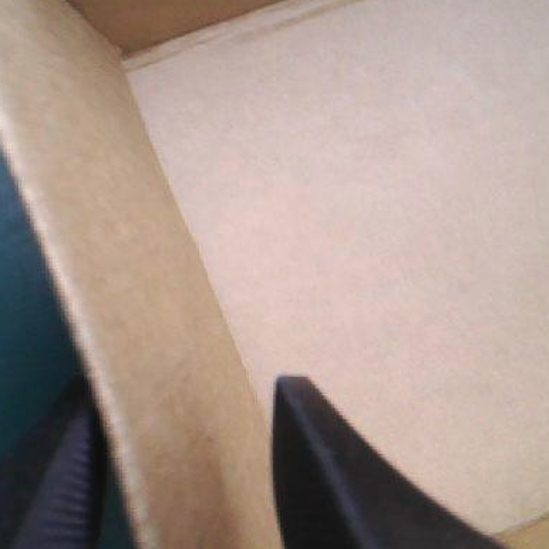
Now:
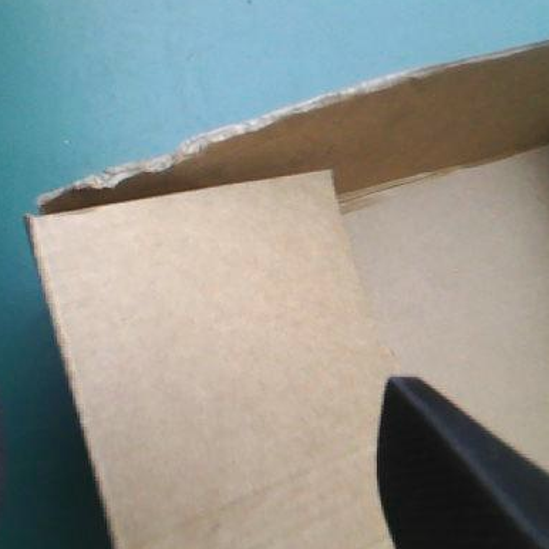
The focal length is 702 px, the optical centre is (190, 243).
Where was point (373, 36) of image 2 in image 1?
out of view
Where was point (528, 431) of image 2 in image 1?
[502, 232]
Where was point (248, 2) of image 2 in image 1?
out of view
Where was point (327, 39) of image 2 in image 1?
out of view
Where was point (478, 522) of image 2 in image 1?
on the gripper
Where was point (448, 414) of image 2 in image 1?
on the gripper
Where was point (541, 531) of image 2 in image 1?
on the gripper
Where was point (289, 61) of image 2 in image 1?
out of view
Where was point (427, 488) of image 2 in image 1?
on the gripper
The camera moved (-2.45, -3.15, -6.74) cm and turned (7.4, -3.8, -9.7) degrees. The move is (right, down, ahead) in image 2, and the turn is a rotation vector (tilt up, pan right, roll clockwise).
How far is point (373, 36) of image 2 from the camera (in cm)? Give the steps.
In image 1: out of view, so can't triangulate
Depth by eye ~ 29.9 cm
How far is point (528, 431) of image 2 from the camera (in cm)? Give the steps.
In image 1: (502, 232)
Lens distortion: small
Without the rotation = (502, 232) rotated by (-7.4, 3.8, 9.7) degrees = (553, 383)
Parallax in y = 383 - 431 = -48 px
Pixels from centre = 383 - 243 = 140 px
Depth = (focal length * move down - pixels from centre * move ahead) / parallax = (702 * (-3.15) - 140 * (-6.74)) / (-48) = (-2211.3 - (-943.6)) / (-48) = -1267.7 / (-48) = 26.4 cm
